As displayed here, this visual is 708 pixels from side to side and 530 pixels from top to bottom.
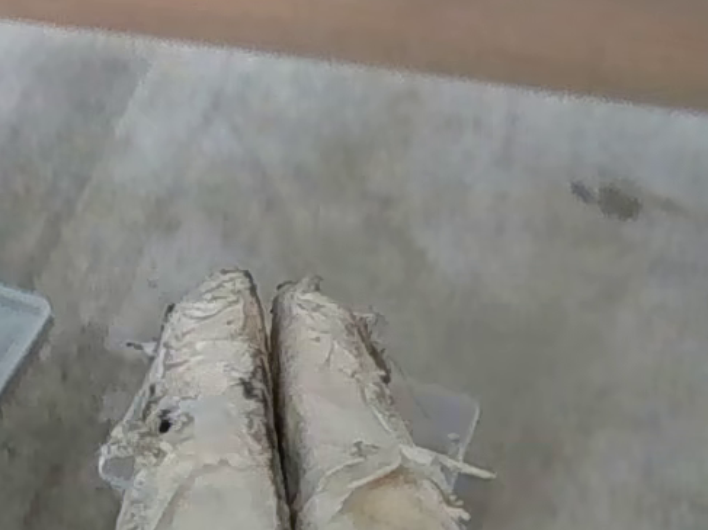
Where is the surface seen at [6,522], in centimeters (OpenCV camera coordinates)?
(-29.7, 22.0, 74.8)

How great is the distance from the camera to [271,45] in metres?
1.180

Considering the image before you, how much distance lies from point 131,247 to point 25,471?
0.272 metres

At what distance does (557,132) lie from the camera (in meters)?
1.079

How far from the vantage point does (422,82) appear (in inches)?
44.47

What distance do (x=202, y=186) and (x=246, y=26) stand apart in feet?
0.943

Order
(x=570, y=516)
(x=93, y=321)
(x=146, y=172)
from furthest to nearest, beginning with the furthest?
(x=146, y=172)
(x=93, y=321)
(x=570, y=516)

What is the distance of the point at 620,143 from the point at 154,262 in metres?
0.508

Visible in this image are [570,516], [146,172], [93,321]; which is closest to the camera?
[570,516]

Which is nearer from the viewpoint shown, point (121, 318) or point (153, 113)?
point (121, 318)

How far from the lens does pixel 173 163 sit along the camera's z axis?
103.7 cm

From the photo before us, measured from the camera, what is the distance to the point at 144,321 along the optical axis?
880 mm

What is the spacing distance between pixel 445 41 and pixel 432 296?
394 mm

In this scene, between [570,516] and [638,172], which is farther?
[638,172]

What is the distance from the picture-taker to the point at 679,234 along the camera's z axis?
98.9 centimetres

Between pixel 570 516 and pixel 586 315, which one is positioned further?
pixel 586 315

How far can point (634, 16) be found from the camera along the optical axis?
1218 mm

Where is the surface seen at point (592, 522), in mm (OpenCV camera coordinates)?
(188, 209, 782)

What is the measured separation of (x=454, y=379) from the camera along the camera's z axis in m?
0.866

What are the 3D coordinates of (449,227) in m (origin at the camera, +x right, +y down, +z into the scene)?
(0.090, -0.036, 0.985)

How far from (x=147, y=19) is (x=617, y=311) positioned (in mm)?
688

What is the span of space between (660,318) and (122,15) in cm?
75.3

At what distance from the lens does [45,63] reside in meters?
1.151
